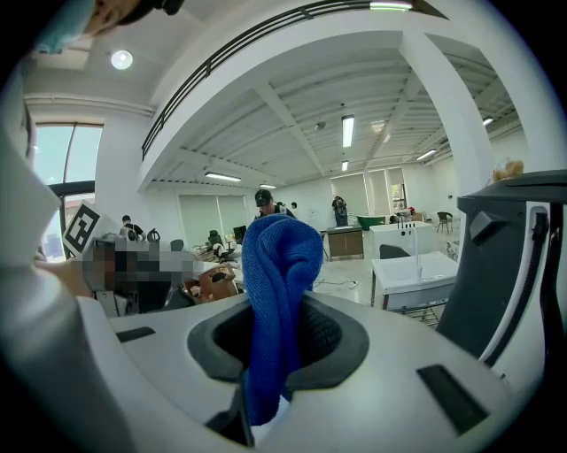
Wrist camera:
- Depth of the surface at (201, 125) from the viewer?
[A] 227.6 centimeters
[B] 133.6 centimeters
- [B] 133.6 centimeters
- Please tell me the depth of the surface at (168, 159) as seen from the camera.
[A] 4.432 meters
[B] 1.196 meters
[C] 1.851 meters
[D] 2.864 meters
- [C] 1.851 meters
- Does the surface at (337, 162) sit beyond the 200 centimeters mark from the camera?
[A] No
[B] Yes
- [B] Yes
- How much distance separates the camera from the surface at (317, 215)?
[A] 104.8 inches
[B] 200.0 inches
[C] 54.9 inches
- [B] 200.0 inches
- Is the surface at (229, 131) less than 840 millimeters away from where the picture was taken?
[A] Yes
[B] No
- [B] No
